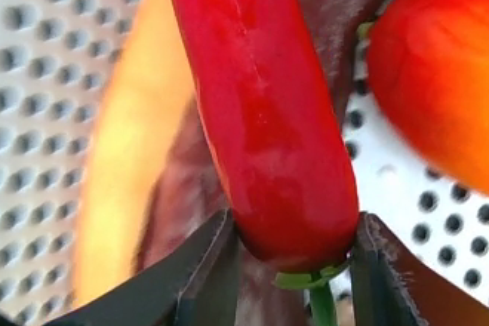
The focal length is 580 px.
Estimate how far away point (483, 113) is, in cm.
15.5
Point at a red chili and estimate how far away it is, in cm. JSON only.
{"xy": [282, 162], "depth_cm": 12.5}
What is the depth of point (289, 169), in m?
0.126
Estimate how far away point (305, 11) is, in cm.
18.5
